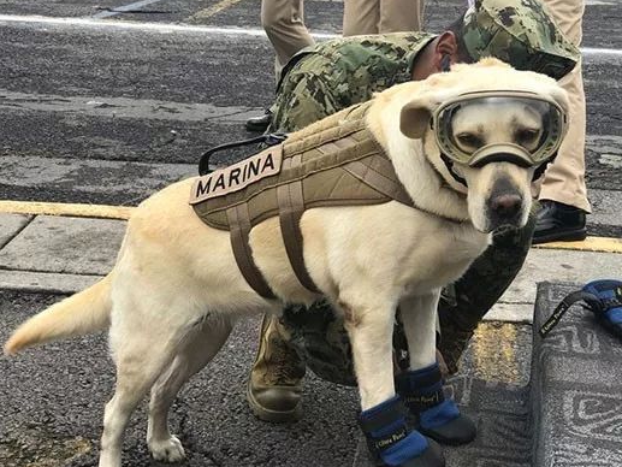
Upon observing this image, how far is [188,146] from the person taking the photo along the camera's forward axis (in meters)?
5.82

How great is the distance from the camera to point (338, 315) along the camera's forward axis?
8.37 ft

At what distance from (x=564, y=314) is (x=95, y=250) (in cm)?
200

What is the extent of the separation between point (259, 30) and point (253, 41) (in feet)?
1.69

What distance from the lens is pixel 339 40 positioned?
303cm

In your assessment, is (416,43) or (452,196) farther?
(416,43)

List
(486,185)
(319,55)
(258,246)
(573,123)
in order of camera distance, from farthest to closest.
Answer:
(573,123)
(319,55)
(258,246)
(486,185)

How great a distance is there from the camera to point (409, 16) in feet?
17.4

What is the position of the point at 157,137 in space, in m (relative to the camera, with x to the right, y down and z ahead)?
(-0.86, -0.54, 5.98)

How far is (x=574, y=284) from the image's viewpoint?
332cm

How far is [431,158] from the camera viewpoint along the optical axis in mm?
2189

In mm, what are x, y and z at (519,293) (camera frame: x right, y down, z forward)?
(765, 219, 3909)

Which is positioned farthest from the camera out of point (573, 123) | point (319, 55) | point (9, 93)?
point (9, 93)

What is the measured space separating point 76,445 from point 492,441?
113 cm

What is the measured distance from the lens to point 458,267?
2.37m

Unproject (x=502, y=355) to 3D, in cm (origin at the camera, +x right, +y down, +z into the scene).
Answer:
(62, 40, 346)

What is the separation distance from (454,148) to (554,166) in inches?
92.5

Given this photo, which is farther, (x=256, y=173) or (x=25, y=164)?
(x=25, y=164)

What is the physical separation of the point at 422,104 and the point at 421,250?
343mm

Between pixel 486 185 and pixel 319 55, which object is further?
pixel 319 55

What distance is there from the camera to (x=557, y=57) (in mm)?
2587

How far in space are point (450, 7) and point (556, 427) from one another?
9146 millimetres

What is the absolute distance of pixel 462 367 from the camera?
3390 millimetres
